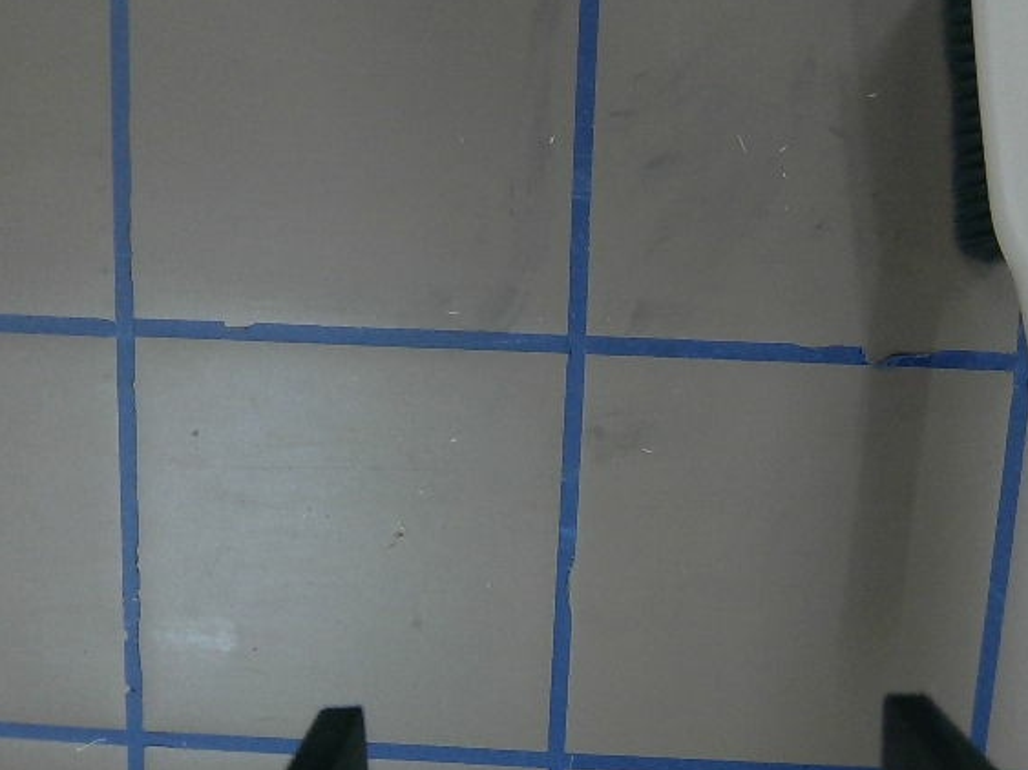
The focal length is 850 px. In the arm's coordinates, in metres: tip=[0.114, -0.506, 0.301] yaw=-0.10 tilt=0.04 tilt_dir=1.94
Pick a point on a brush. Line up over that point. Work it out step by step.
Brush: at (1003, 19)
Spot straight below the gripper: (592, 482)
Error right in the image ~ 0.187 m
Error up in the image ~ 0.216 m
Image right, in the arm's axes = (cos(yaw), sin(yaw)) = (cos(-0.10), sin(-0.10)) = (0.995, -0.100)
Image up, in the arm's axes = (-sin(yaw), cos(yaw)) = (0.100, 0.995)
Move = error right * image right + error up * image up = 0.187 * (0.995, -0.100) + 0.216 * (0.100, 0.995) = (0.208, 0.196) m
Goal = tip + move = (0.114, -0.506) + (0.208, 0.196) = (0.322, -0.310) m
Distance to move = sqrt(0.208**2 + 0.196**2) = 0.286 m
Lined up already (within 0.02 m)? 0.286 >= 0.02, so no
